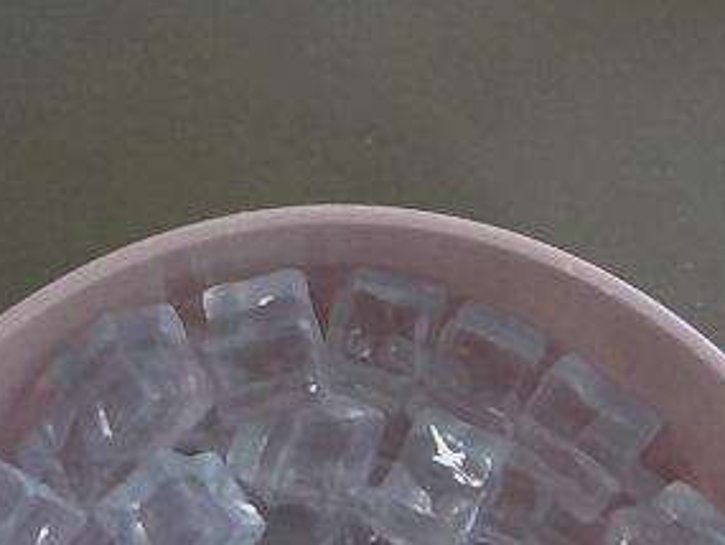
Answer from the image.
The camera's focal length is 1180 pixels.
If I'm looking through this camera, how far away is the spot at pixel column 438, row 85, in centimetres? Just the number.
31.1

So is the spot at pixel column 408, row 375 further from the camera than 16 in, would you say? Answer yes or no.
no

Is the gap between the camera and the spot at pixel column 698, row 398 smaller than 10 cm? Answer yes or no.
no

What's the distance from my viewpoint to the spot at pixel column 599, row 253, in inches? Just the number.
12.3

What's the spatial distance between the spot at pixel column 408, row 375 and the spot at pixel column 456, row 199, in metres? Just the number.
0.076

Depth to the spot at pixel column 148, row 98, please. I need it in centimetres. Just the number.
30.4

